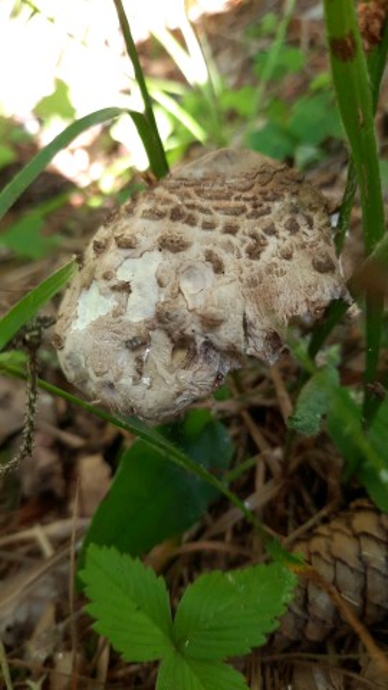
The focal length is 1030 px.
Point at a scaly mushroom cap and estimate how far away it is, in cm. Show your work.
Location: (196, 282)
Endpoints: (69, 380), (313, 190)
Apparent span = √((313 - 69)² + (380 - 190)²) = 309 px
Real span ≈ 8.1 cm
Distance = focal length × real span / apparent span = 1030 × 8.1 / 309 = 27.0 cm
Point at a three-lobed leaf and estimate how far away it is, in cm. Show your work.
Location: (196, 623)
Endpoints: (89, 605), (273, 628)
Apparent span = √((273 - 89)² + (628 - 605)²) = 185 px
Real span ≈ 4.8 cm
Distance = focal length × real span / apparent span = 1030 × 4.8 / 185 = 26.7 cm
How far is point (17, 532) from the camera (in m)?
0.37
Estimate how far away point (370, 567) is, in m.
0.29
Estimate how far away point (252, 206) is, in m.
0.27
